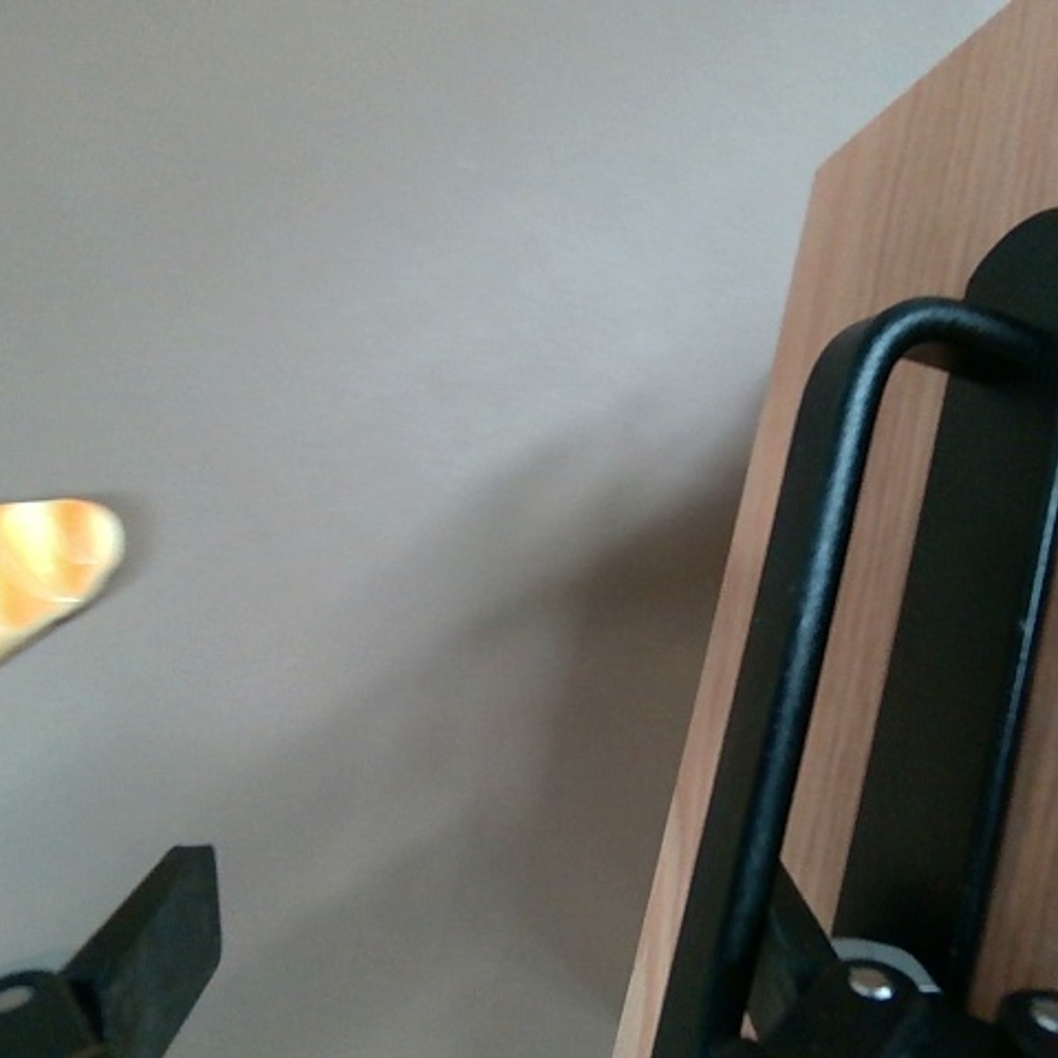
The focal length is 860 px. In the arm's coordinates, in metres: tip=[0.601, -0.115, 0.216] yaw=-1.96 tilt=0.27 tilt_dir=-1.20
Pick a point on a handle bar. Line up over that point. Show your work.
Handle bar: at (810, 664)
Where the gripper would land: (403, 674)
Gap right in the image ≈ 0.041 m
Gap up in the image ≈ 0.034 m
Image right, in the arm's axes = (cos(yaw), sin(yaw)) = (cos(-1.96), sin(-1.96)) = (-0.379, -0.925)
Image up, in the arm's axes = (-sin(yaw), cos(yaw)) = (0.925, -0.379)
Move = gap right · image right + gap up · image up = 0.041 · (-0.379, -0.925) + 0.034 · (0.925, -0.379) = (0.016, -0.051) m
New position = tip + move = (0.601, -0.115) + (0.016, -0.051) = (0.617, -0.166) m
Length of the move = √(0.016² + (-0.051)²) = 0.053 m
Lined up before moving (within 0.02 m)? 0.053 ≥ 0.02, so no
